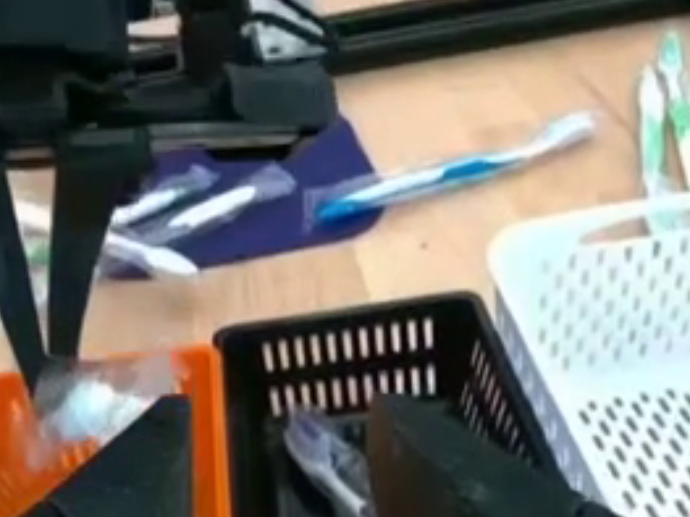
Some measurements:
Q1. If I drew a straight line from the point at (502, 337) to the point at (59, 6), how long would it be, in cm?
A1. Approximately 21.4 centimetres.

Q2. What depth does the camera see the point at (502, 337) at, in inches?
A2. Approximately 13.4 inches.

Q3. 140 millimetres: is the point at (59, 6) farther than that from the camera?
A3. Yes.

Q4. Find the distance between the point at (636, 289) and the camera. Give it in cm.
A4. Approximately 37.0 centimetres.

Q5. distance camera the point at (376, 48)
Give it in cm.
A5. Approximately 65.5 centimetres.

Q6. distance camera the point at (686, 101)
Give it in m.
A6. Approximately 0.570 metres.

